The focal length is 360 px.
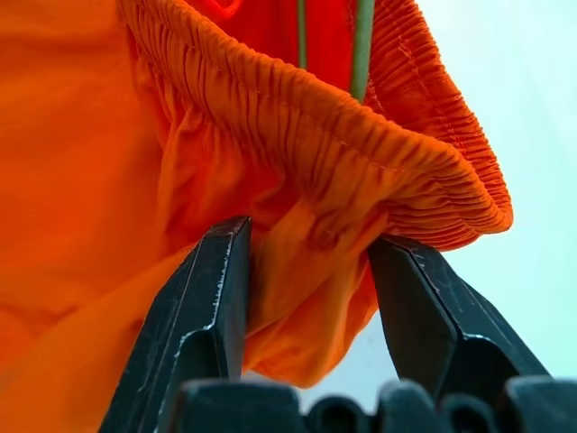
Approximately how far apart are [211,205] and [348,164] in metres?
0.051

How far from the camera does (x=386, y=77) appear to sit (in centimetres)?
10.4

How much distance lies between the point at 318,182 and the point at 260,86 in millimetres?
24

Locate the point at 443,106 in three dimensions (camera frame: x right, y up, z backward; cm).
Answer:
(4.5, 3.1, -9.9)

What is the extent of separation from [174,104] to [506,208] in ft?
0.313

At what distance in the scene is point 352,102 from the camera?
64 millimetres

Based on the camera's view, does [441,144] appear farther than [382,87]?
No

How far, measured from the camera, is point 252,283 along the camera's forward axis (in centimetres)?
9.2

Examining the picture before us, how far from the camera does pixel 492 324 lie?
0.062 m

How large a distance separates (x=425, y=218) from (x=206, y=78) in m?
0.061

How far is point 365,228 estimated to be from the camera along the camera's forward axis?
3.24 inches

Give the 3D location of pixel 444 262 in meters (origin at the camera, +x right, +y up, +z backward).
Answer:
(0.033, -0.009, -0.072)

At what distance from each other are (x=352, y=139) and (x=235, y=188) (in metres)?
0.045

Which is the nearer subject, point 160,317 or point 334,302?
point 160,317

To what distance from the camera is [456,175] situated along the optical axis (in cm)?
7.1

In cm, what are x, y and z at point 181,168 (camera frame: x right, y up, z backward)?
(-3.1, 1.4, -10.6)

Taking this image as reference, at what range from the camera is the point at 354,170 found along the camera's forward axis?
0.234 feet

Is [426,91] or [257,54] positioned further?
[426,91]

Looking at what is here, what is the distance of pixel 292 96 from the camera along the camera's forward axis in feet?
0.227

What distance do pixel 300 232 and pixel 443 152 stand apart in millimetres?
35

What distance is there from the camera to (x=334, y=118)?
6.6 cm
